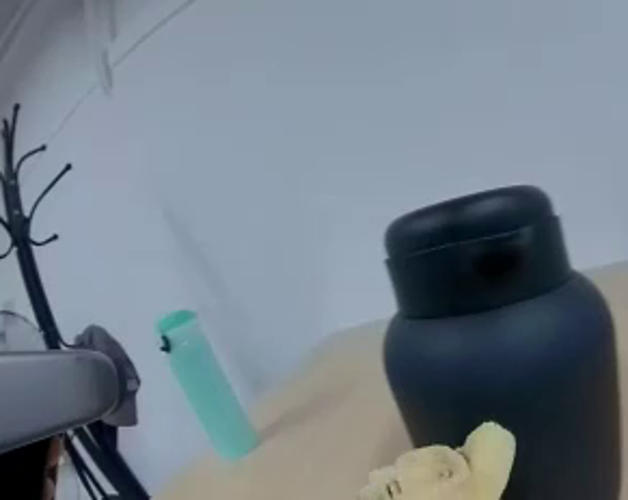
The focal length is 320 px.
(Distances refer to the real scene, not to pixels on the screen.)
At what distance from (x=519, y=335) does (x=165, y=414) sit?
6.445 feet

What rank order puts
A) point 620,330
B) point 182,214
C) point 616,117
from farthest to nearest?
point 182,214, point 616,117, point 620,330

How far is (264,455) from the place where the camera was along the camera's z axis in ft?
1.445

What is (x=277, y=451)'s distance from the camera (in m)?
0.436

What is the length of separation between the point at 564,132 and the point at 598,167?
14.9 centimetres

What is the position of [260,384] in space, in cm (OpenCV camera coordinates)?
(-24.8, 54.2, 135.0)

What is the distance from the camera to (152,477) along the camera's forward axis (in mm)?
1796

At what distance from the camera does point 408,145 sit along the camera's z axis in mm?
1015

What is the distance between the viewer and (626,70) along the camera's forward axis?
70.2 cm

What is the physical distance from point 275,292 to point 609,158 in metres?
1.209

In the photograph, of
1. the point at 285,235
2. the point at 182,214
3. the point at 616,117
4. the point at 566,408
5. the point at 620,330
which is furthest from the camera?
the point at 182,214

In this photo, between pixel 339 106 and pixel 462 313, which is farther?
pixel 339 106

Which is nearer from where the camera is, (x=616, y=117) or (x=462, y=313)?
(x=462, y=313)

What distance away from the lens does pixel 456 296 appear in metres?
0.129

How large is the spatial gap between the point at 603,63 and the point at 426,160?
64.3 cm

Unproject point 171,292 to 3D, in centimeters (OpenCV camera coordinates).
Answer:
(-62.3, 15.8, 149.8)

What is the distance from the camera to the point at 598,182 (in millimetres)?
759

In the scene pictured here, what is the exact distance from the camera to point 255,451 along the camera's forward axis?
1.518ft

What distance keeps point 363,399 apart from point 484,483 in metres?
0.453

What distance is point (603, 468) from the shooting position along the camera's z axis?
9.5 cm

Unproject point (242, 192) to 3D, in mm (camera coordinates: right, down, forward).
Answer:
(-258, -207, 1287)

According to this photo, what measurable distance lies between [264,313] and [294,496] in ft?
3.264
